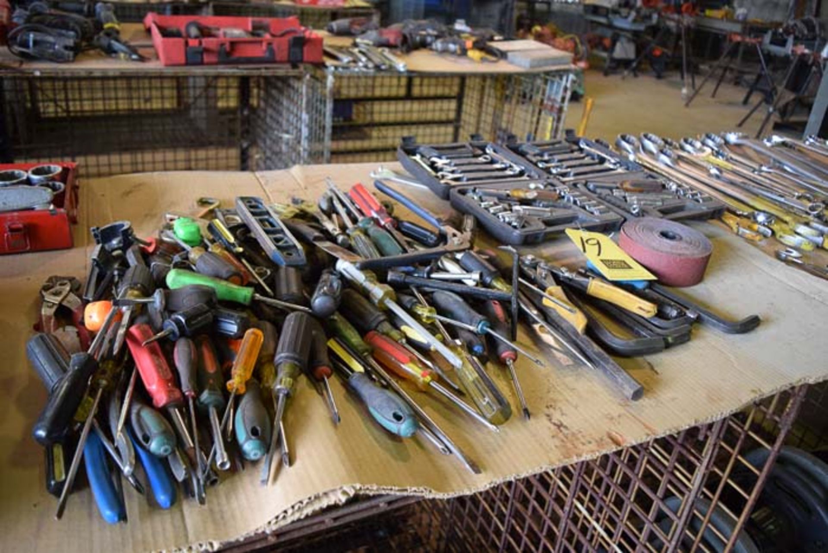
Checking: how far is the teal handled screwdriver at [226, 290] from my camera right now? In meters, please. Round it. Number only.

1.3

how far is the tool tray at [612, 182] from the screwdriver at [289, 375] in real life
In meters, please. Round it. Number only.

0.8

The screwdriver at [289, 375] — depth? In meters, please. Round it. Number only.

1.2

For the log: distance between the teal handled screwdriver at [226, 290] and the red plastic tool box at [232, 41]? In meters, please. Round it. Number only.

1.3

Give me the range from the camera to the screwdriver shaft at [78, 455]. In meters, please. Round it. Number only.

1.1

